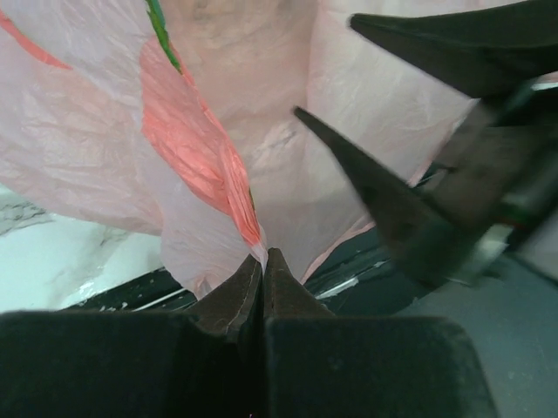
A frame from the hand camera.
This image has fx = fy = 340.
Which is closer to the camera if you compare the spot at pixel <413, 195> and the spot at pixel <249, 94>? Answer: spot at pixel <413, 195>
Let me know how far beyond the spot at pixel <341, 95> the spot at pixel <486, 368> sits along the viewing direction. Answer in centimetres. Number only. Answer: 9.9
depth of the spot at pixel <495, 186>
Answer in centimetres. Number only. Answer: 10.9
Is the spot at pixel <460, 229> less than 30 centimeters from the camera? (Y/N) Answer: Y
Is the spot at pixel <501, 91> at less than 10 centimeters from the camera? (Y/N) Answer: N
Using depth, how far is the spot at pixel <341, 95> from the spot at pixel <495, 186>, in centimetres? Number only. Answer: 25.4
